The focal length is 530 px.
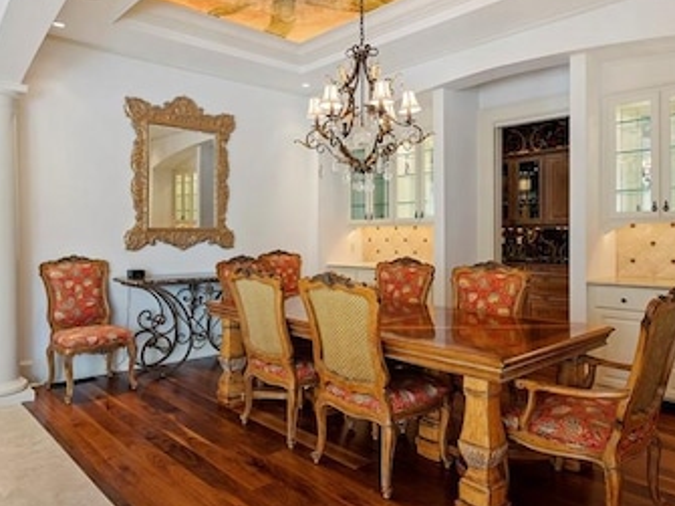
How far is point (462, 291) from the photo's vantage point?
355 cm

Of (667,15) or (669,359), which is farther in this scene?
(667,15)

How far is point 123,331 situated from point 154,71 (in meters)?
2.49

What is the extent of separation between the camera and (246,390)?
3445mm

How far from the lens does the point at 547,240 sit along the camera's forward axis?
550 centimetres

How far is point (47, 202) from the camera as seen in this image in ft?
14.5

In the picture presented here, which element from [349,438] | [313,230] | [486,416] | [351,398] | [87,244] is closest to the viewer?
[486,416]

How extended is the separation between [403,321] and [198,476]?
4.51 ft

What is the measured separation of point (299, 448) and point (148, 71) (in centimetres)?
375

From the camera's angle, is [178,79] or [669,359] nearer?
[669,359]

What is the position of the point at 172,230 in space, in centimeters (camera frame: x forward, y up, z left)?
(510, 22, 163)

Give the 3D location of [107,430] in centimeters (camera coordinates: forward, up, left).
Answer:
(337, -114, 149)

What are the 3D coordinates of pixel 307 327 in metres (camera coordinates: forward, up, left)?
(3.07, -0.43, 0.18)

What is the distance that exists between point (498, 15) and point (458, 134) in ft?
4.49

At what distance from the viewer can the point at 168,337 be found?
499cm

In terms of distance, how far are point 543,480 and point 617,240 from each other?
258 centimetres

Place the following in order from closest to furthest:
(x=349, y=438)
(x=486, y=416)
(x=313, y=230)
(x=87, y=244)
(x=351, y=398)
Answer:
1. (x=486, y=416)
2. (x=351, y=398)
3. (x=349, y=438)
4. (x=87, y=244)
5. (x=313, y=230)

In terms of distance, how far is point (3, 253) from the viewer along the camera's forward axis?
12.5 ft

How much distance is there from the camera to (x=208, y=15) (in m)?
4.43

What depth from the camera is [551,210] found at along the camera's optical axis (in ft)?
17.9

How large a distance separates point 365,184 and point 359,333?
1600mm

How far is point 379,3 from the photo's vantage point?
435cm

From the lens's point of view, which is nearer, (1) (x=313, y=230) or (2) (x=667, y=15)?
(2) (x=667, y=15)
